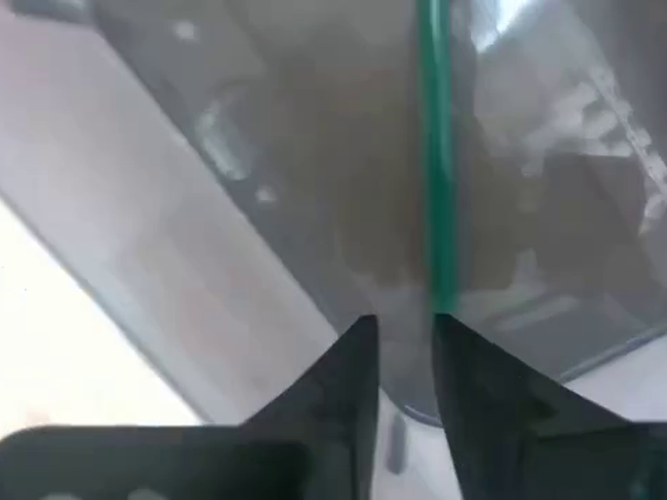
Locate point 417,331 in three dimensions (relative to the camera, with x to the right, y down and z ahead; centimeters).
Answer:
(2.5, 2.4, 13.1)

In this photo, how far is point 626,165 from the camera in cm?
10.7

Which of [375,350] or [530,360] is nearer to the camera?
[375,350]

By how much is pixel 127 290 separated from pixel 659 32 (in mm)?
160

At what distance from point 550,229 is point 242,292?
90 millimetres

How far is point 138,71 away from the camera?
0.400 feet

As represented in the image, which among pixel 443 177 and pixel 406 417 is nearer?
pixel 443 177

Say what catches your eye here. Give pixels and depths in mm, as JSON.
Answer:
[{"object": "green pencil", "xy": [434, 165], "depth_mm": 115}]

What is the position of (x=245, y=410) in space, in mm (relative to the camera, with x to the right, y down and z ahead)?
(-29, 54, 153)

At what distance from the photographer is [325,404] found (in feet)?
0.210

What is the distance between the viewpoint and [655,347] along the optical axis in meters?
0.120

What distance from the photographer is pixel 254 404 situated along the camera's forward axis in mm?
151

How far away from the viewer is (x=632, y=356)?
0.400 ft

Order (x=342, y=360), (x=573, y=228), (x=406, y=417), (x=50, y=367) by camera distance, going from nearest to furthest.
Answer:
(x=342, y=360)
(x=573, y=228)
(x=406, y=417)
(x=50, y=367)

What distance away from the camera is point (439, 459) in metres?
0.146

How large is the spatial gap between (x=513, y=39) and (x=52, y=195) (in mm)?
136

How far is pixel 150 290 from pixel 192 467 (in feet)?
0.384

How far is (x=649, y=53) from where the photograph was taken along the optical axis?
99 millimetres
